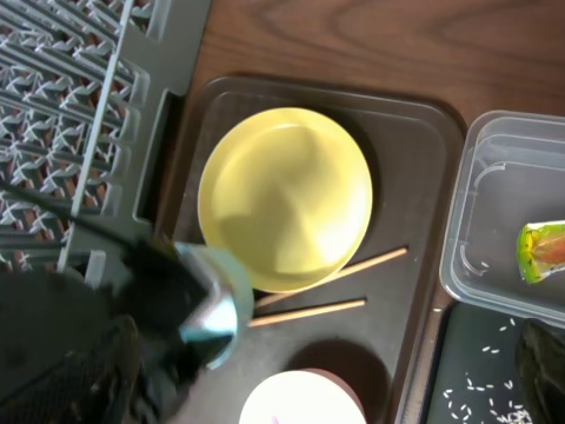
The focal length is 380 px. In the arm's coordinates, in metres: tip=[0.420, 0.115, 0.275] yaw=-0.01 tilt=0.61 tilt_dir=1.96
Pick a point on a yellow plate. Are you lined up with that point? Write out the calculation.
Yellow plate: pixel (285, 190)
Going straight down, the gripper lands at: (402, 283)
Offset right in the picture: about -0.118 m
Offset up in the picture: about 0.094 m
Picture right, in the arm's axes = (cos(yaw), sin(yaw)) = (cos(-0.01), sin(-0.01)) = (1.000, -0.010)
Picture up, in the arm's axes = (-sin(yaw), cos(yaw)) = (0.010, 1.000)
Move = offset right * picture right + offset up * picture up = -0.118 * (1.000, -0.010) + 0.094 * (0.010, 1.000) = (-0.117, 0.095) m
Goal = tip + move = (0.420, 0.115) + (-0.117, 0.095) = (0.303, 0.210) m
Length of the move = sqrt((-0.117)^2 + 0.095^2) = 0.151 m
Lined up (within 0.02 m)? 0.151 >= 0.02, so no
